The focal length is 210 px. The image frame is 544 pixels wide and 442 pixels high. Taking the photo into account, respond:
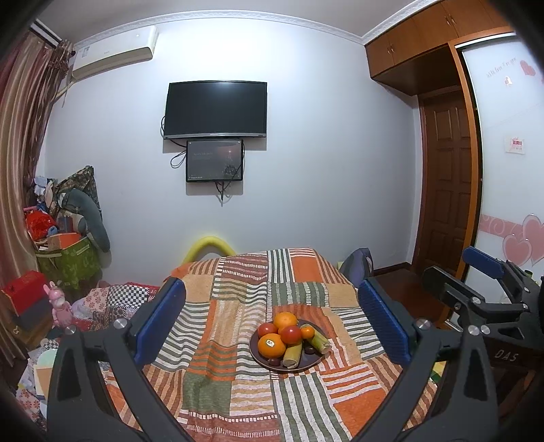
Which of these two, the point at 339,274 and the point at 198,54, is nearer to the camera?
the point at 339,274

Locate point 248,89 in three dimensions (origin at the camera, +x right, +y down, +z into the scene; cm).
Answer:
(-17.6, -92.4, 128.2)

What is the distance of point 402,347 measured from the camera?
60mm

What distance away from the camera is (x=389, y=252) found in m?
1.975

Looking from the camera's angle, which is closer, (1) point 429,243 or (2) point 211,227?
(2) point 211,227

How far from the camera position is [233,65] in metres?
1.270

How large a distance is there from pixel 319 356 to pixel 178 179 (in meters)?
1.369

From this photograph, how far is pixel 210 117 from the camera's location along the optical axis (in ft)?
4.143

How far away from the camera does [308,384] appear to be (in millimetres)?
324

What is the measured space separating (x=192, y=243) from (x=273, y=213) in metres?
0.644

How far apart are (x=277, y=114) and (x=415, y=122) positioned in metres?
1.612

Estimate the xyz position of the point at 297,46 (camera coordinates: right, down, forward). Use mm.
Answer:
(209, -1483, 1334)

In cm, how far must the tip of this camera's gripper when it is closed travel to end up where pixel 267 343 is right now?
36.8

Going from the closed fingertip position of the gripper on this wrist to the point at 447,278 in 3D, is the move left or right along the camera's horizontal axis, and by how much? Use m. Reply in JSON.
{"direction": "right", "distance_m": 0.116}

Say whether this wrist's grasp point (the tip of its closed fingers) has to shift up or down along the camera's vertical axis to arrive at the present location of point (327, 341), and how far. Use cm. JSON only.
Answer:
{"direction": "down", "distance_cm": 24.1}

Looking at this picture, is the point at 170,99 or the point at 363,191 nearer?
the point at 170,99

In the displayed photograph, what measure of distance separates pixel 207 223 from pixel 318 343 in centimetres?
123.7

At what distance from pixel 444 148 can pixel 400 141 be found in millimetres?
505

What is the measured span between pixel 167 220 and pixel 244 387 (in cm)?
132.7

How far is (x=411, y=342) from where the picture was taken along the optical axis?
0.059 meters

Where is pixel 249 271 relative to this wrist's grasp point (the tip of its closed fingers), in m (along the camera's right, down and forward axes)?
(-0.090, 0.165, 0.652)

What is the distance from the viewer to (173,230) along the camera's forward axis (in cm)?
141.4

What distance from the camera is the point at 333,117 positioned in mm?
1537

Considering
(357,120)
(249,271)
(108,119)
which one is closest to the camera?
(249,271)

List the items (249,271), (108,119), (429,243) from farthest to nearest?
1. (429,243)
2. (108,119)
3. (249,271)

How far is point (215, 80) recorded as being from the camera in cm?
121.0

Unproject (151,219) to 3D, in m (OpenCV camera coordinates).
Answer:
(-0.892, 0.003, 1.357)
